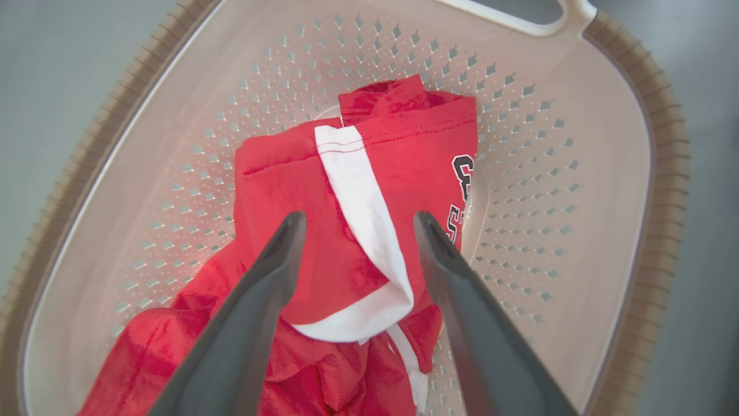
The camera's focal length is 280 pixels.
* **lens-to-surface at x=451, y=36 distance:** 0.165 m
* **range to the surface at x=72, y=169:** 0.124 m
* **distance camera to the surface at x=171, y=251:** 0.192 m
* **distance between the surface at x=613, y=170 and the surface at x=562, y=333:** 0.075 m
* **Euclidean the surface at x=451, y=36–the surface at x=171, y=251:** 0.230 m
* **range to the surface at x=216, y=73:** 0.166 m
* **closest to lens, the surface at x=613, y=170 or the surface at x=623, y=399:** the surface at x=623, y=399
